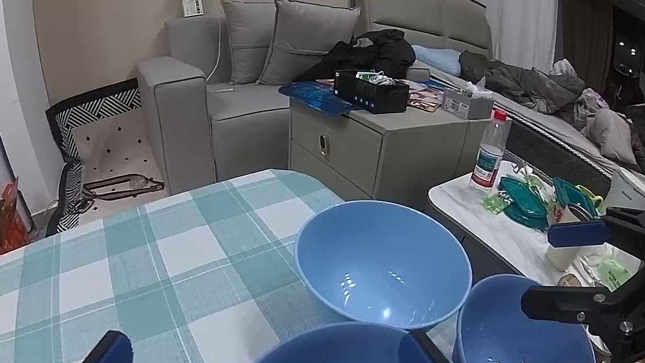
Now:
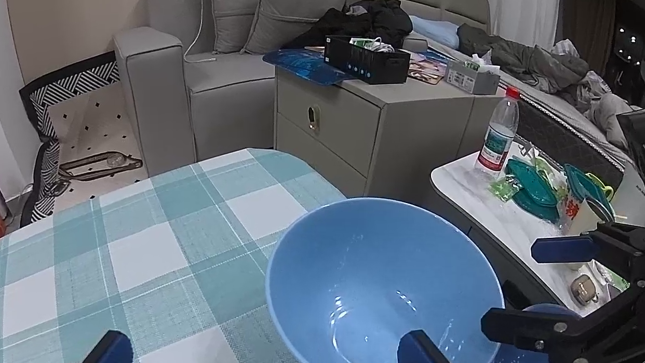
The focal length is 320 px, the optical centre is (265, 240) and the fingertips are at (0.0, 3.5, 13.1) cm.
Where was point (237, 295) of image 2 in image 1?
[267, 277]
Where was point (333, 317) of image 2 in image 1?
[344, 287]
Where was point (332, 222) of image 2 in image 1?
[341, 218]
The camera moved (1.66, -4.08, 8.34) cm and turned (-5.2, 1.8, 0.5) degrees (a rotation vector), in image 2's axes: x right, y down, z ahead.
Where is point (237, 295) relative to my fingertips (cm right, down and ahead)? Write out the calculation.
In image 1: (267, 277)
Lens distortion: small
Without the rotation = (267, 277) rotated by (5.2, -1.8, -0.5) degrees = (257, 248)
Parallax in y = 248 − 295 = -47 px
Pixels from centre = 248 − 240 = 8 px
Depth = (focal length × move down − pixels from centre × move ahead) ÷ parallax = (320 × (-4.08) − 8 × 8.34) ÷ (-47) = (-1305.6 − 66.72) ÷ (-47) = -1372.32 ÷ (-47) = 29.2 cm
Right of the camera = (x − centre x) × depth ÷ focal length = (237 − 265) × 29.2 ÷ 320 = -2.6 cm
Down from the camera = (y − centre y) × depth ÷ focal length = (295 − 240) × 29.2 ÷ 320 = 5.0 cm
From the fingertips = (right, down, depth) − fingertips = (-2.6, 5.0, 29.2) − (0.0, 3.5, 13.1) = (-2.6, 1.5, 16.1) cm
Between the fingers? no
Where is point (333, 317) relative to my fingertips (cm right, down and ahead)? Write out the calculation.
In image 1: (344, 287)
Lens distortion: small
Without the rotation = (344, 287) rotated by (5.2, -1.8, -0.5) degrees = (333, 257)
Parallax in y = 257 − 317 = -60 px
Pixels from centre = 257 − 240 = 17 px
Depth = (focal length × move down − pixels from centre × move ahead) ÷ parallax = (320 × (-4.08) − 17 × 8.34) ÷ (-60) = (-1305.6 − 141.78) ÷ (-60) = -1447.38 ÷ (-60) = 24.1 cm
Right of the camera ≈ 5.3 cm
Down from the camera ≈ 6.0 cm
From the fingertips = (right, down, depth) − fingertips = (5.3, 6.0, 24.1) − (0.0, 3.5, 13.1) = (5.3, 2.5, 11.0) cm
Between the fingers? no
